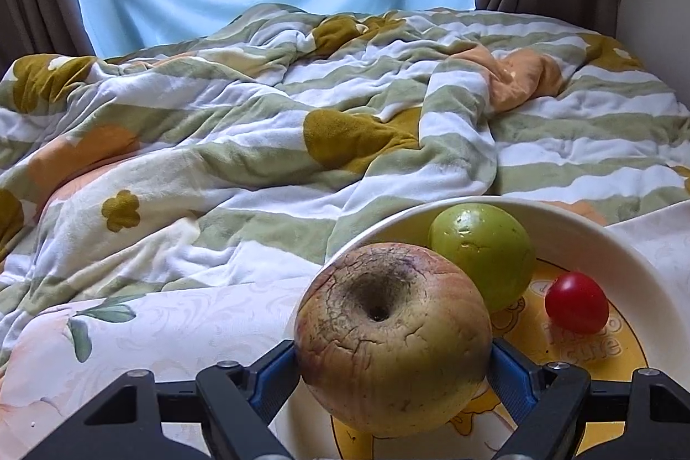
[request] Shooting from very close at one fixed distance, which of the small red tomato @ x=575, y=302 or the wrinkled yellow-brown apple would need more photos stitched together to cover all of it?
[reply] the wrinkled yellow-brown apple
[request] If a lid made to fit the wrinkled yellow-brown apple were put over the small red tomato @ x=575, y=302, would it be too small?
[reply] no
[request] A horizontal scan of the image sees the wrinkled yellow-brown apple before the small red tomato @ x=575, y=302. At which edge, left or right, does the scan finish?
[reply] right
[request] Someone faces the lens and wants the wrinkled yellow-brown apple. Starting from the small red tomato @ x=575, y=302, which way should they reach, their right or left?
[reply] right
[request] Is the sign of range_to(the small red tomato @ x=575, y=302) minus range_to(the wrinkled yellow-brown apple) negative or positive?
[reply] positive
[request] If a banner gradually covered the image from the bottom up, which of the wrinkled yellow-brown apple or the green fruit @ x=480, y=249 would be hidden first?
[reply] the wrinkled yellow-brown apple
